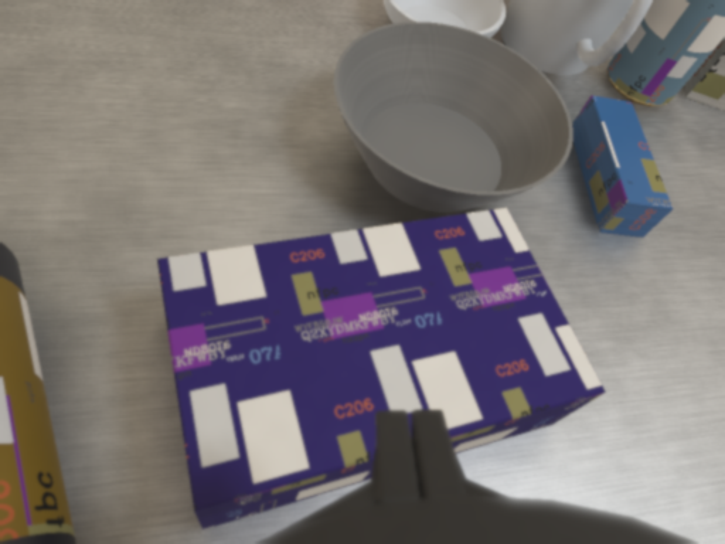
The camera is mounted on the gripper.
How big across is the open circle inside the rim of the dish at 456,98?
12.8 cm
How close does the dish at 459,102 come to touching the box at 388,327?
0.7 cm
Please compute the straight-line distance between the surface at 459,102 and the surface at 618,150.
9.9 cm
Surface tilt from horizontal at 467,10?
46°
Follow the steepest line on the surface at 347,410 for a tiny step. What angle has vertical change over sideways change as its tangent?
0°
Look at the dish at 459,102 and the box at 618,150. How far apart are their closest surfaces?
3.8 cm
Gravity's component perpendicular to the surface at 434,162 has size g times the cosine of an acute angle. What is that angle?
0°
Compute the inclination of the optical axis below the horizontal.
56°
